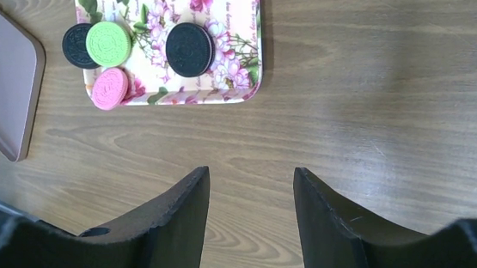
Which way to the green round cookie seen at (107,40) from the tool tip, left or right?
Left.
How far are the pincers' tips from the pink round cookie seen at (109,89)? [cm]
24.0cm.
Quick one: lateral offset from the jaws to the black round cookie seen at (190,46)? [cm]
Left: 5.1cm.
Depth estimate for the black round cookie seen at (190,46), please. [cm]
28.3cm.
